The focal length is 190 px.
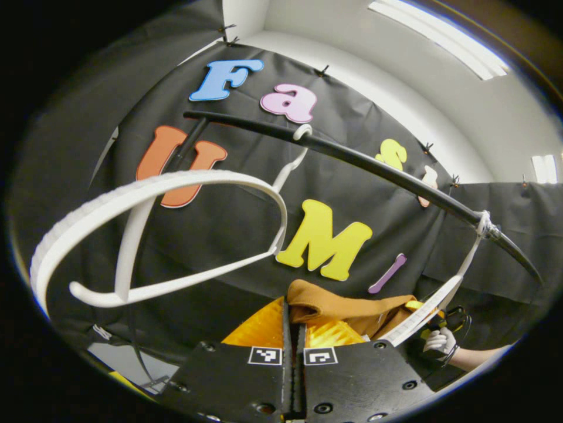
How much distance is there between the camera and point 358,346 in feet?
0.194

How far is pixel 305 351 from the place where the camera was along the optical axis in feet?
0.204

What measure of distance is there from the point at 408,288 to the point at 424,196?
3.254 ft

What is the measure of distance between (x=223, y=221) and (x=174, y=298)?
0.396m

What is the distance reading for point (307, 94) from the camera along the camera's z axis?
2.061 ft

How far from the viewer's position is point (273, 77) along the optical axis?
593 millimetres

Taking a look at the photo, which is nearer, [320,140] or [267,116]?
[320,140]

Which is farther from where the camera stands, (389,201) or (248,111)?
(389,201)

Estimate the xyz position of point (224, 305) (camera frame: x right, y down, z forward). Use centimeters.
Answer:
(-21.6, 38.0, 59.2)

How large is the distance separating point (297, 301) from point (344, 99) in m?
0.880

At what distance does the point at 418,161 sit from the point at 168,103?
1.169 m

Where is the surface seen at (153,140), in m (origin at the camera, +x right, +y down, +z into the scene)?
(-0.455, -0.281, 0.506)

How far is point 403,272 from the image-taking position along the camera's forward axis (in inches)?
30.32

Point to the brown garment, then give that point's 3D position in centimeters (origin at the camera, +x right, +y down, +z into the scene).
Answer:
(342, 311), at (3.9, 7.6, 10.7)

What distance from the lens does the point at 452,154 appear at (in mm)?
994

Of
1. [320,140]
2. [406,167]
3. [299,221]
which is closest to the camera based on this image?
[320,140]

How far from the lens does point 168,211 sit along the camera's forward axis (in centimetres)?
49.9

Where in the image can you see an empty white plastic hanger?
[155,235]

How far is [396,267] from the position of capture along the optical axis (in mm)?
748

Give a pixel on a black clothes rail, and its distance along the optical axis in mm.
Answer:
[366,161], 161 mm
